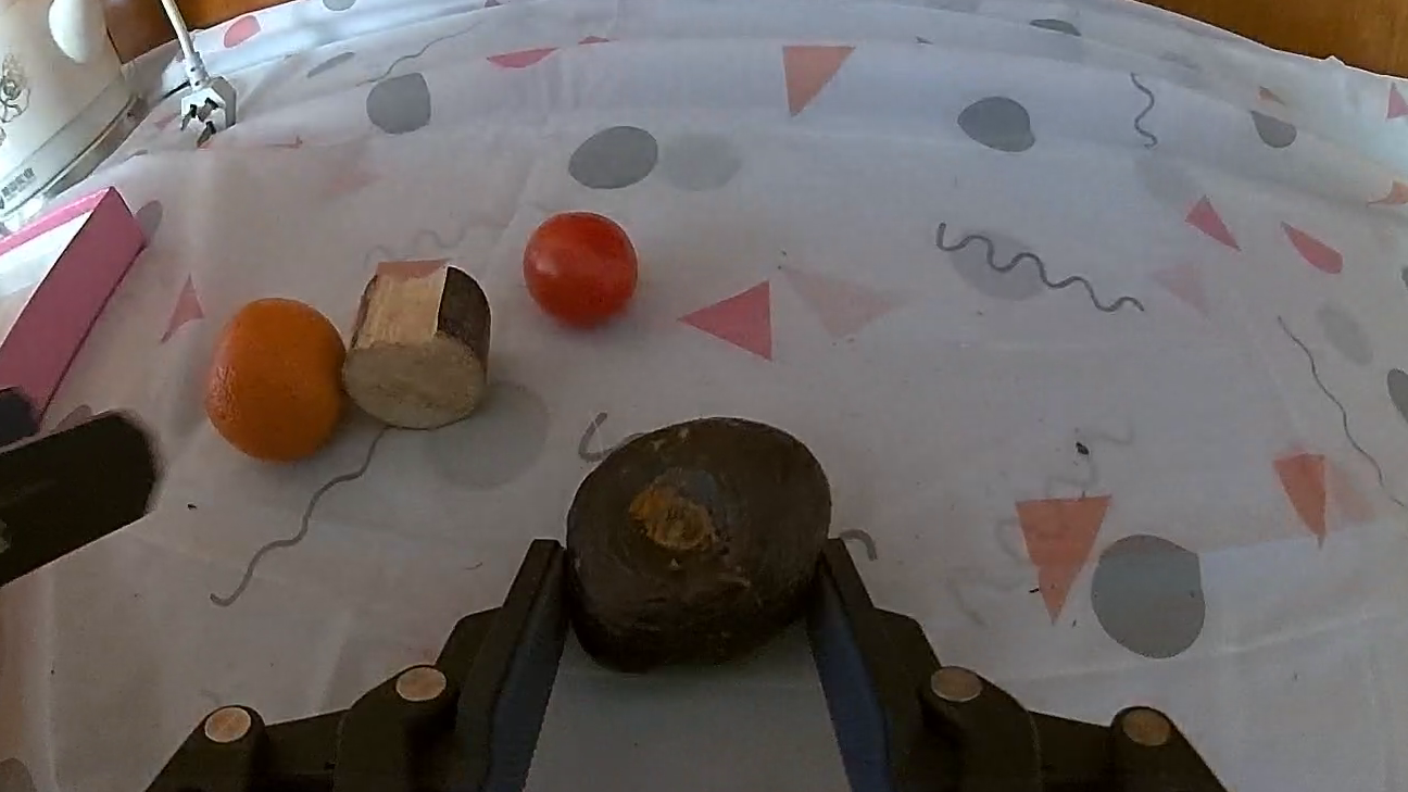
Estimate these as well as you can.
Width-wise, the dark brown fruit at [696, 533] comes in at 1.7 in.
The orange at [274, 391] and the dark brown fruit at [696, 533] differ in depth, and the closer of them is the dark brown fruit.
